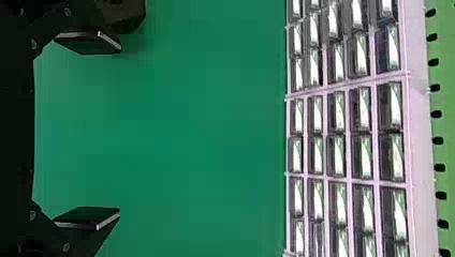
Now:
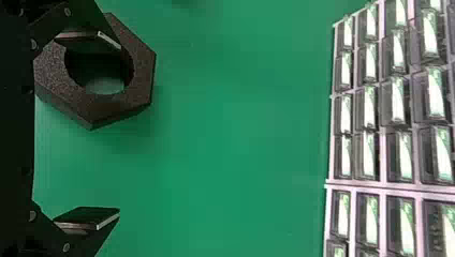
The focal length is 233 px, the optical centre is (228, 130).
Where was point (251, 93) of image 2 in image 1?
[219, 22]
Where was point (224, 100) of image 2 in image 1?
[197, 27]
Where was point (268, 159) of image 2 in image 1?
[238, 77]
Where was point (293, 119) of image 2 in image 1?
[255, 45]
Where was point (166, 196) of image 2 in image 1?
[160, 103]
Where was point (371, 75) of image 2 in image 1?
[315, 3]
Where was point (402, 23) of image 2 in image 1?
out of view
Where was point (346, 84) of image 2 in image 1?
[296, 13]
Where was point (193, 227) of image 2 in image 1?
[184, 127]
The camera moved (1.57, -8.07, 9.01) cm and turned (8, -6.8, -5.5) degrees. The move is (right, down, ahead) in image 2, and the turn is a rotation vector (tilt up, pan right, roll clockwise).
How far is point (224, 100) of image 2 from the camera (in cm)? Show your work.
Match in image 1: (197, 27)
Lens distortion: small
Corrected for the turn = (197, 27) rotated by (-8, 6.8, 5.5) degrees = (234, 63)
Shift in y = 63 − 100 = -37 px
Pixels from centre = 63 − 130 = -67 px
Depth = (focal length × move down − pixels from centre × move ahead) / shift = (233 × (-8.07) − (-67) × 9.01) / (-37) = (-1880.31 − (-603.67)) / (-37) = -1276.64 / (-37) = 34.5 cm
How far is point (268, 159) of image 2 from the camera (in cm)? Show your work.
Match in image 1: (238, 77)
Lens distortion: small
Corrected for the turn = (238, 77) rotated by (-8, 6.8, 5.5) degrees = (269, 112)
Shift in y = 112 − 159 = -47 px
Pixels from centre = 112 − 130 = -18 px
Depth = (focal length × move down − pixels from centre × move ahead) / shift = (233 × (-8.07) − (-18) × 9.01) / (-47) = (-1880.31 − (-162.18)) / (-47) = -1718.13 / (-47) = 36.6 cm
